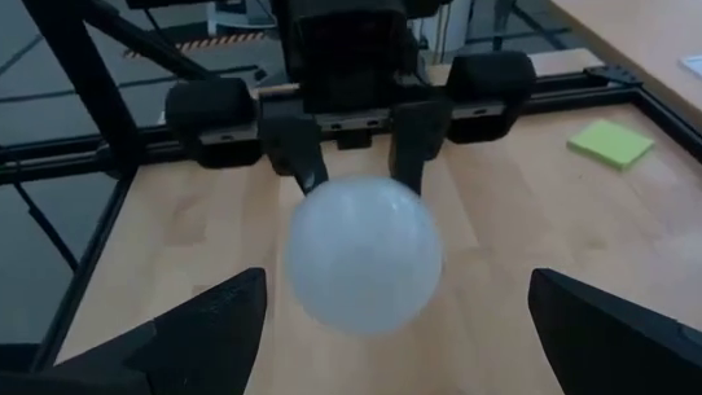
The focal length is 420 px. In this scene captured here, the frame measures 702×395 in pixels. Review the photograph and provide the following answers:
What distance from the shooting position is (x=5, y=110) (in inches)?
96.59

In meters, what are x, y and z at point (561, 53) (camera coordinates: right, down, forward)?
(0.372, -0.253, 0.740)

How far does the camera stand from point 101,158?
0.591 m

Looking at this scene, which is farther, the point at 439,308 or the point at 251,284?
the point at 439,308

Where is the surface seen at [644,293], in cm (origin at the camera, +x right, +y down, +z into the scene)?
(27.2, 8.9, 38.0)

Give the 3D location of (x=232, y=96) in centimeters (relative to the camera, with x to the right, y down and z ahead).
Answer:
(-5.9, -5.1, 21.3)

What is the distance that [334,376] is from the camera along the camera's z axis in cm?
35.1

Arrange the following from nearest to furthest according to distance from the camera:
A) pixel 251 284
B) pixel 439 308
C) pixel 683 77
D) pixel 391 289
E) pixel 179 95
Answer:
pixel 251 284 < pixel 391 289 < pixel 179 95 < pixel 439 308 < pixel 683 77

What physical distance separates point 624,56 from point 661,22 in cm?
17.2

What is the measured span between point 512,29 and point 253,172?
2671mm

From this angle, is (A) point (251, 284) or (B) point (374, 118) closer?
(A) point (251, 284)

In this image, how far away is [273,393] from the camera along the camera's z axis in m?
0.346

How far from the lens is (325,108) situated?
22.7cm

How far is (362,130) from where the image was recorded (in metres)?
0.237

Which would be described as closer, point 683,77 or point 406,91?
point 406,91

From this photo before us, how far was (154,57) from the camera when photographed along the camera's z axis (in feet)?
1.668

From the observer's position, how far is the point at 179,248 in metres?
0.481

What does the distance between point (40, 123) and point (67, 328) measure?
2.412 metres

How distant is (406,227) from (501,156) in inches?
17.64

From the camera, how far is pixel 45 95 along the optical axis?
243.9 centimetres

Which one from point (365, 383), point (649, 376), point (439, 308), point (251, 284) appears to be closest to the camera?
point (649, 376)

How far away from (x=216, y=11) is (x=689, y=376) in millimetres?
2035

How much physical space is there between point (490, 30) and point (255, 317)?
2968mm
